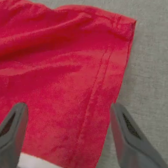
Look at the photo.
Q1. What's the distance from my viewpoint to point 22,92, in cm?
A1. 17.7 cm.

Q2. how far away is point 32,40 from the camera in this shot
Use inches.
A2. 7.7 in.

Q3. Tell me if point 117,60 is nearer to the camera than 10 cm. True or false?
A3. False.

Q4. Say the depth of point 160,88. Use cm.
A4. It's about 18.5 cm away.

